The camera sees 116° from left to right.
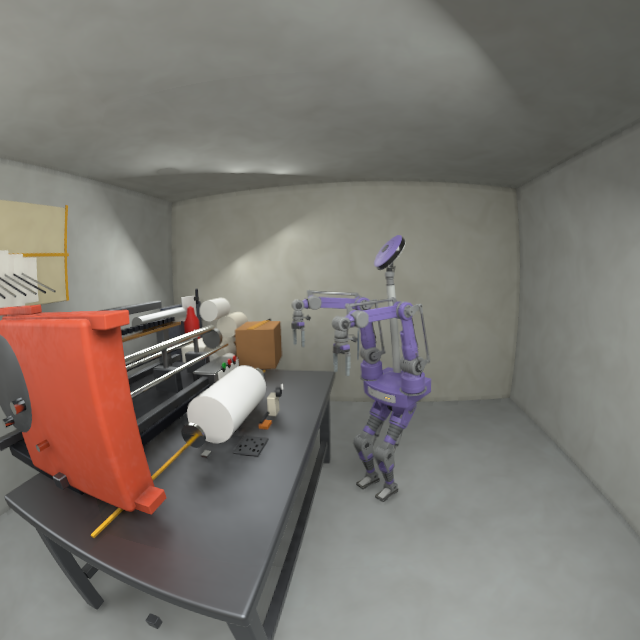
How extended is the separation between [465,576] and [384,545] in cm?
52.0

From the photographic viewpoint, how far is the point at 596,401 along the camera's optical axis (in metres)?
1.72

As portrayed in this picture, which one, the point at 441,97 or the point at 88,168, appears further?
the point at 88,168

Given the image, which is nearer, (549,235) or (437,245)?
(549,235)

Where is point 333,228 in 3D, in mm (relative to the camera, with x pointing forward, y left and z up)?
(3441, -152, 1027)

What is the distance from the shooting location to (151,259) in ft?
11.03

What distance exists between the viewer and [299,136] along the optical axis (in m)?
2.08

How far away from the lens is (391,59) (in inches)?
43.74

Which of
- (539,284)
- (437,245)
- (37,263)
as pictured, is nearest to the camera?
(37,263)

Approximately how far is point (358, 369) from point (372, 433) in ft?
5.33

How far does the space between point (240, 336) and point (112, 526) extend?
6.013ft

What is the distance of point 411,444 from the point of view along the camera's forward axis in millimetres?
2645

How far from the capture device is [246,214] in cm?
356.1

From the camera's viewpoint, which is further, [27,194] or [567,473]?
[567,473]

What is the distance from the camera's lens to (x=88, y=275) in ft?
7.80

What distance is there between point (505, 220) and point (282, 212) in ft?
8.61

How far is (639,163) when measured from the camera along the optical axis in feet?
3.54

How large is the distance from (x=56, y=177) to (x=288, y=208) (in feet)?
8.21

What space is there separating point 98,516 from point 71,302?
219.7 cm

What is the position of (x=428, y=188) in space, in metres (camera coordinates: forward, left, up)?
(3.210, -1.224, 1.484)

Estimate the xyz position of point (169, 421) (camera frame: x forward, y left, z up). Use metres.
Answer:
(1.472, 0.791, -0.533)

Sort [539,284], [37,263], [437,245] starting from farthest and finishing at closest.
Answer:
[437,245], [539,284], [37,263]

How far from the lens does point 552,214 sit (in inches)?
92.01
